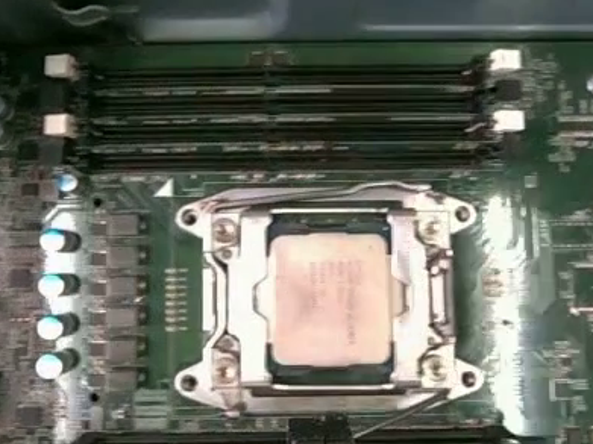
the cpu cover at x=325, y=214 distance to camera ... 204 millimeters
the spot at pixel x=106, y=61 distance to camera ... 210 millimeters
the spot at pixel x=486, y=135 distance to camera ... 202 millimeters
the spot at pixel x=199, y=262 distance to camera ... 206 millimeters
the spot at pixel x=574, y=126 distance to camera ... 214 millimeters
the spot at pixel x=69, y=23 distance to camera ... 196 millimeters
